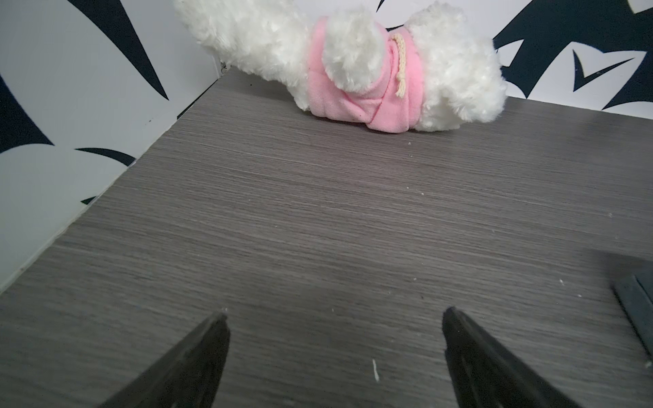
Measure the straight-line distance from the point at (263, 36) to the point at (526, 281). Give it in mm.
Roughly 298 mm
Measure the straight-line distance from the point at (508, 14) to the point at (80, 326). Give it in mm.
Roughly 553 mm
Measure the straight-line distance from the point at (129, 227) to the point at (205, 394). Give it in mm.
Roughly 152 mm
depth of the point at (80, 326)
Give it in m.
Roughly 0.136 m
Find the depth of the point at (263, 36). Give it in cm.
Roughly 21.6 cm
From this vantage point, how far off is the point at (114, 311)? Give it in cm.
Roughly 14.3 cm
